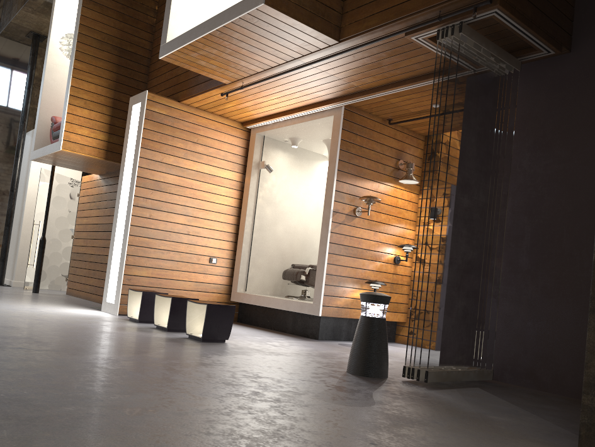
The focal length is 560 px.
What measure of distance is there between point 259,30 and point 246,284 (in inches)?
162

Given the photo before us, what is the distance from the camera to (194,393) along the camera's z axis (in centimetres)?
314

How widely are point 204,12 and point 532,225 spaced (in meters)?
4.38

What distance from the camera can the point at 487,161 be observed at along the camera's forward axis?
4954 mm

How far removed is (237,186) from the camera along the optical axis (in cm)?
863

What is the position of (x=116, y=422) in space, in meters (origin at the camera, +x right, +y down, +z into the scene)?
(-0.78, 0.86, 2.38)

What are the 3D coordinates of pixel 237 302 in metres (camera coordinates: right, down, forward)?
(-0.93, 1.23, 8.60)

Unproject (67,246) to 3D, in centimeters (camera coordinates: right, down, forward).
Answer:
(-475, 47, 1143)

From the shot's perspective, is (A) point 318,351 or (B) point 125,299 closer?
(A) point 318,351

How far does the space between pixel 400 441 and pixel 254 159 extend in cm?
644

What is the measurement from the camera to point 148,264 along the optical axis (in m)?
7.66

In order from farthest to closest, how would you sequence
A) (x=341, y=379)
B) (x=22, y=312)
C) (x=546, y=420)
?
1. (x=22, y=312)
2. (x=341, y=379)
3. (x=546, y=420)

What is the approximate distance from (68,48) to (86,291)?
4.01 m

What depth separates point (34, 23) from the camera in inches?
427

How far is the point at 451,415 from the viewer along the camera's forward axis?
11.0 ft

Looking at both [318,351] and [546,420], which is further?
[318,351]

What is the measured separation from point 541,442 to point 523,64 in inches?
152

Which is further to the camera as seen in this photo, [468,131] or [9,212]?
[9,212]

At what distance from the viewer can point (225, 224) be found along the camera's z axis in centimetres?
848

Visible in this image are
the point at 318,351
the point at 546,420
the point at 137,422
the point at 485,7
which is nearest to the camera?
the point at 137,422

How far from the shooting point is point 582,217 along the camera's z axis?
486 cm

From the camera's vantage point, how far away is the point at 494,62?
5.03 meters

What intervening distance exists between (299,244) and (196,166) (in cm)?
217
